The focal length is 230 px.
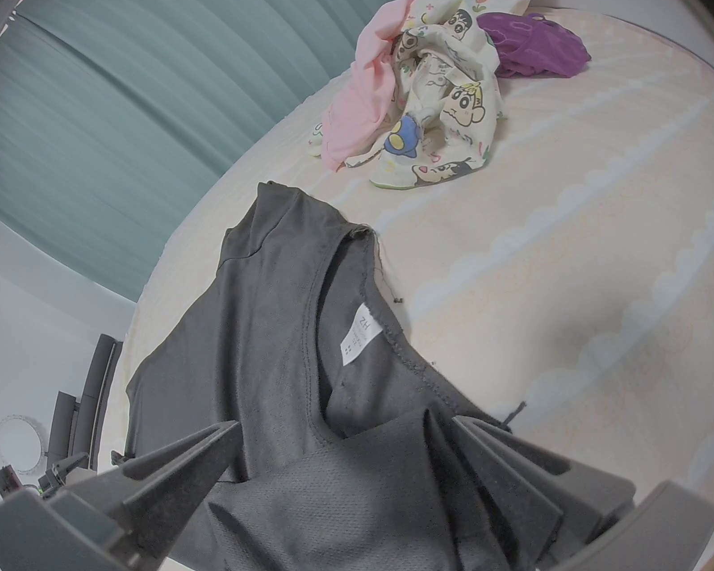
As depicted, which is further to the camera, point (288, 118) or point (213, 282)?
point (288, 118)

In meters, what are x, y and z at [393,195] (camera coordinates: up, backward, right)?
(0.078, -0.194, 0.032)

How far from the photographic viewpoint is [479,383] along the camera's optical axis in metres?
0.096

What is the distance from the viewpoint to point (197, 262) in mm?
440

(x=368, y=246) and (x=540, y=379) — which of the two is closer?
(x=540, y=379)

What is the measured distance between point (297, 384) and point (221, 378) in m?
0.091

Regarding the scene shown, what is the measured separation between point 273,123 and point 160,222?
1136mm

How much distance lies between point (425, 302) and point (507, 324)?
0.151 feet

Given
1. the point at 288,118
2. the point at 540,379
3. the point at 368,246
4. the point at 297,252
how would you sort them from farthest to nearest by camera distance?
the point at 288,118, the point at 297,252, the point at 368,246, the point at 540,379

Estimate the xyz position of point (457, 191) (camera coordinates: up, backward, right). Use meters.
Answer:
(0.071, -0.162, 0.075)

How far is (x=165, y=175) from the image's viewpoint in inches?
46.37

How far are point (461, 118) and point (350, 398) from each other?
21.0cm

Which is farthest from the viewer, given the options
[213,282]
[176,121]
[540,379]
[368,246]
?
[176,121]

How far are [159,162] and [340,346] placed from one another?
70.84 inches

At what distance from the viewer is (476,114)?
0.459 ft

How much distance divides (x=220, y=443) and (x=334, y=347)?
0.089 m

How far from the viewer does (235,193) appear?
1.842 ft

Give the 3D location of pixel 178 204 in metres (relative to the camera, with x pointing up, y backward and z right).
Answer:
(0.617, -1.353, -1.268)

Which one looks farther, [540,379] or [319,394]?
[319,394]

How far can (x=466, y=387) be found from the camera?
98mm

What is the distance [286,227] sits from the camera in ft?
0.814

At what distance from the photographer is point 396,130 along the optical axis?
170 millimetres

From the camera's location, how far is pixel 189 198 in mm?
1360
